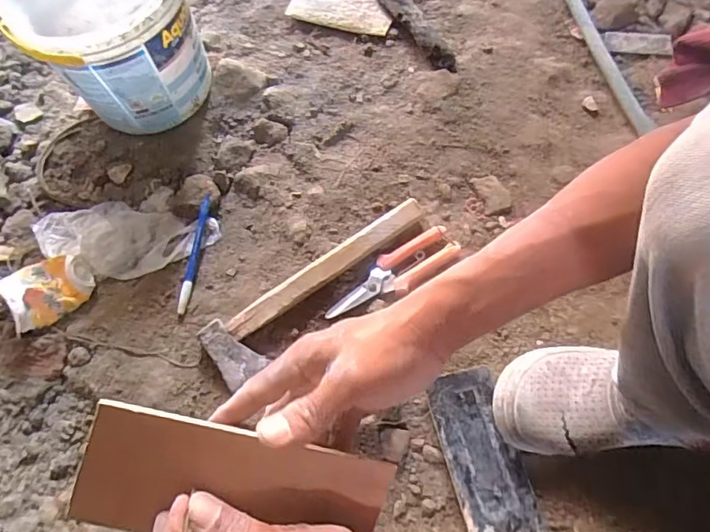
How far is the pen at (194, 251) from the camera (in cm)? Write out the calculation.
Opposite edges: (209, 195), (180, 319)
Actual size across the line of sight ≈ 15.5 cm
Size in the image = sqrt((209 - 180)^2 + (319 - 195)^2) = 127 px
Focal length ≈ 500 px
Depth = focal length * actual size / size in the image = 500 * 15.5 / 127 = 61.0 cm
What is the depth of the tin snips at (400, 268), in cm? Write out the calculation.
Opposite edges: (324, 319), (457, 244)
Actual size across the line of sight ≈ 18.1 cm
Size in the image = sqrt((457 - 324)^2 + (319 - 244)^2) = 153 px
Depth = focal length * actual size / size in the image = 500 * 18.1 / 153 = 59.2 cm
